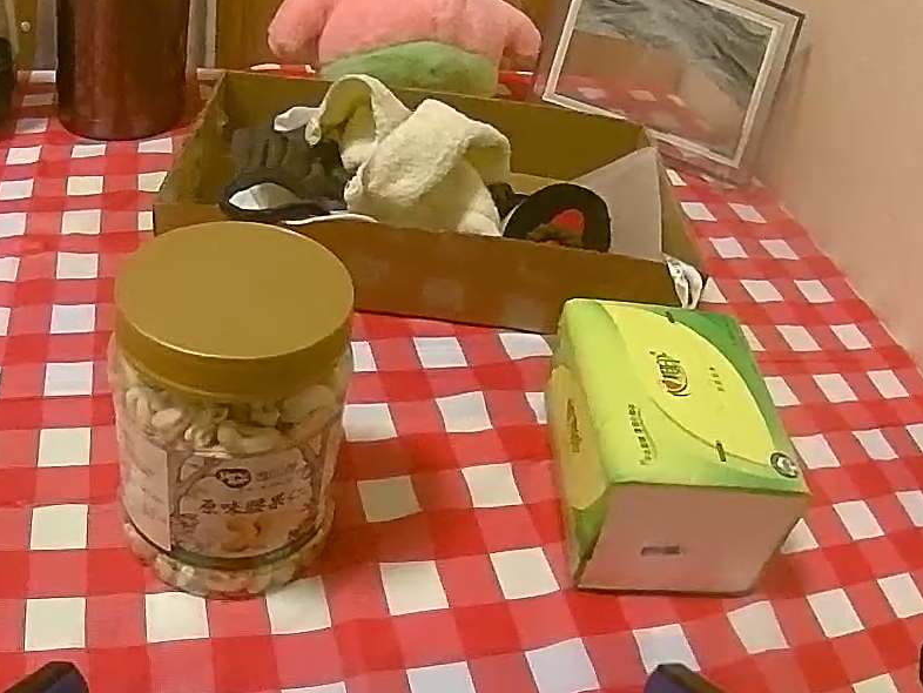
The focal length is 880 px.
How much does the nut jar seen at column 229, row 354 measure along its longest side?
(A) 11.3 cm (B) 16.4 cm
B
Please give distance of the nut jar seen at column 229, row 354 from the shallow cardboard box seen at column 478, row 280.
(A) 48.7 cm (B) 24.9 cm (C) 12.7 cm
B
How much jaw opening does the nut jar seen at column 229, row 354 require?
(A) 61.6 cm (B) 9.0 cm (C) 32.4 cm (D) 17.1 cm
B
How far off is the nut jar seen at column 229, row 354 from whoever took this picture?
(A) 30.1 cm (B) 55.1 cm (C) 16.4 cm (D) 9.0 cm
A
